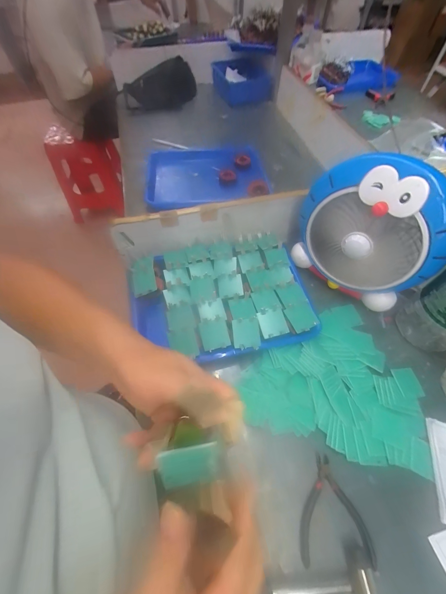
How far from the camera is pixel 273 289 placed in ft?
1.627

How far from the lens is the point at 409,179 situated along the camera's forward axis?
1.139ft

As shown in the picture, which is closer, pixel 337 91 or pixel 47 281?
pixel 47 281

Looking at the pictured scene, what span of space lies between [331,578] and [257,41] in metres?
1.599

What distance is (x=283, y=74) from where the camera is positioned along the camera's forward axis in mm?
1001

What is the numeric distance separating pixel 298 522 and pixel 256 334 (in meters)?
0.258

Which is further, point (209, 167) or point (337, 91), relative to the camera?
point (337, 91)

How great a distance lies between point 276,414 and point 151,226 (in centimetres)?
40.4

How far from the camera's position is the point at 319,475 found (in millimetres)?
368

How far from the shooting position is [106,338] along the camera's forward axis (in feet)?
0.875

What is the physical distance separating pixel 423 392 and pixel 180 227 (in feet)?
1.713

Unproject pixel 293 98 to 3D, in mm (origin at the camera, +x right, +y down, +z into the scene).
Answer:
(264, -750, 974)

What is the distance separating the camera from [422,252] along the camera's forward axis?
388mm

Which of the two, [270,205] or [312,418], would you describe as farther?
[270,205]

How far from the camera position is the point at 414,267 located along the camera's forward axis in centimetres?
40.3

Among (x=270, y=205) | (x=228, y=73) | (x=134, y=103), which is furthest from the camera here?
(x=228, y=73)

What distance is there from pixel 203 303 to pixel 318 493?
1.086 feet

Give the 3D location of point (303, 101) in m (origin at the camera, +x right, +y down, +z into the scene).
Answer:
(0.298, -0.727, 0.962)

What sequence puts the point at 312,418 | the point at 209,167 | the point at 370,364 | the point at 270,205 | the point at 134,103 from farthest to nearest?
the point at 134,103
the point at 209,167
the point at 270,205
the point at 370,364
the point at 312,418

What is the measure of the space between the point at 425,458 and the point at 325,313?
0.861 feet

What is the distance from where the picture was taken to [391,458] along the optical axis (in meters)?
0.373

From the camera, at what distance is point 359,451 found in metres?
0.375

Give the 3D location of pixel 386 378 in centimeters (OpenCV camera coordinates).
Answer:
(27.3, 13.6, 43.1)
